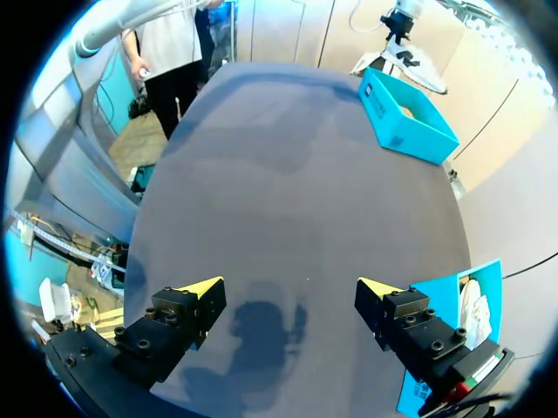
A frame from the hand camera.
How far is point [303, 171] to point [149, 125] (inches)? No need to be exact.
85 in

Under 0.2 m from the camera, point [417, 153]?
Nope

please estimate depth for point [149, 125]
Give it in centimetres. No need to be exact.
146 cm

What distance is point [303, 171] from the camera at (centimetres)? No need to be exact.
42 cm

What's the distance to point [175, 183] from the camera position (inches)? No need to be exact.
15 in

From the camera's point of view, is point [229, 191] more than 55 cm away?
Nope

